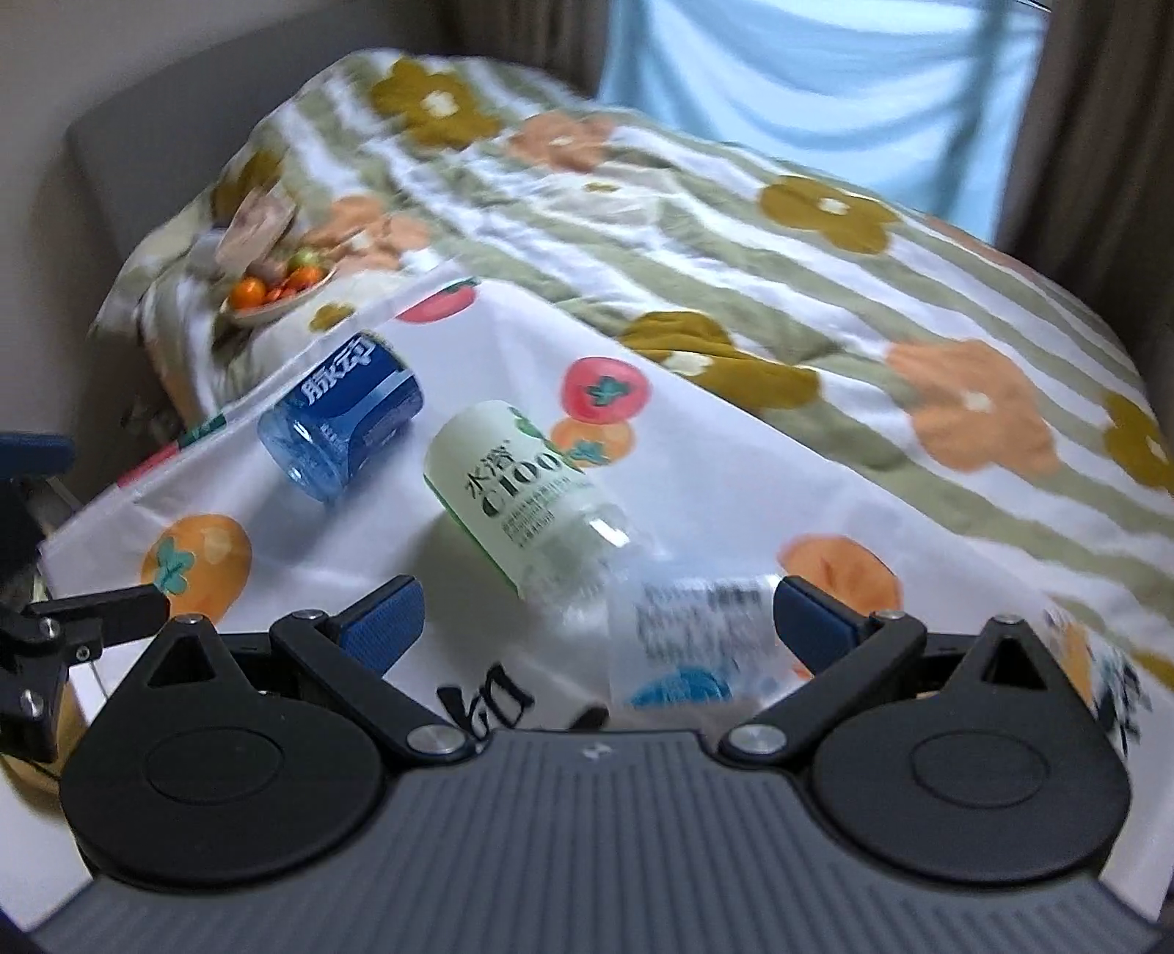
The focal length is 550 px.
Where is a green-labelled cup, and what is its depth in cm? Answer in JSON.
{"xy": [522, 500], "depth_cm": 22.6}
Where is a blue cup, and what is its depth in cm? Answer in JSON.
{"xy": [342, 419], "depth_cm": 26.7}
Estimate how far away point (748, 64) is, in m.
1.112
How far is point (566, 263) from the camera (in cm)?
76.9
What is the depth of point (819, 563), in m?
0.272
